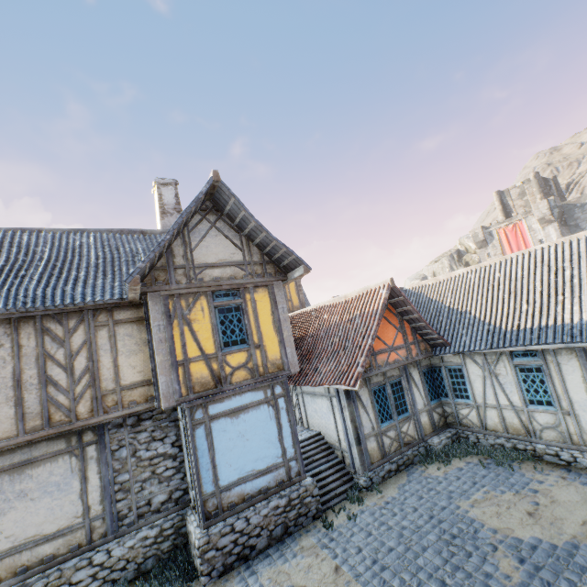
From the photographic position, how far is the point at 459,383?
435 inches

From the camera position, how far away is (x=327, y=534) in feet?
24.8

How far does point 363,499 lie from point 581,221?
43.1 metres

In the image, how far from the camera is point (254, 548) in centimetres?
731

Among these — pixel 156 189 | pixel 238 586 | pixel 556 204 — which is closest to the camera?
pixel 238 586

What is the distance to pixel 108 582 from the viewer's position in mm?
7090

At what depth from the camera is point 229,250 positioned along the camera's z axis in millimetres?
9148

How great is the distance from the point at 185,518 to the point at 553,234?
145 feet

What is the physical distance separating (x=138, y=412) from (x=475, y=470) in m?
10.1

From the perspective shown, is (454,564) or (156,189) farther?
(156,189)

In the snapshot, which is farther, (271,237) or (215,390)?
(271,237)

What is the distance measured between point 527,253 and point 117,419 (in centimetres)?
1419

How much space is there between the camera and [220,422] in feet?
25.8

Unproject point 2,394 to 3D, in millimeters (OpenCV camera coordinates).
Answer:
(-6628, 2307, 6680)

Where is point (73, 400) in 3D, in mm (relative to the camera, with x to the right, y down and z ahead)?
(-5412, 2632, 7230)

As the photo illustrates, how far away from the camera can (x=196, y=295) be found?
8352 millimetres

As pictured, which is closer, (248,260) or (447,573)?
(447,573)

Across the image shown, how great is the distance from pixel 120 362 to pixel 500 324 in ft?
38.5

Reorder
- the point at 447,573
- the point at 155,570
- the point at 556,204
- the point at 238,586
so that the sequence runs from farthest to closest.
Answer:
the point at 556,204 > the point at 155,570 > the point at 238,586 > the point at 447,573

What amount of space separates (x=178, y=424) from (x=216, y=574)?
12.0ft

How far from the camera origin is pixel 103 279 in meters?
8.39

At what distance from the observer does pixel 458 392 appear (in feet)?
36.5

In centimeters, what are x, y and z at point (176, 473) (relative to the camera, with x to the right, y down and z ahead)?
(-336, 518, 844)
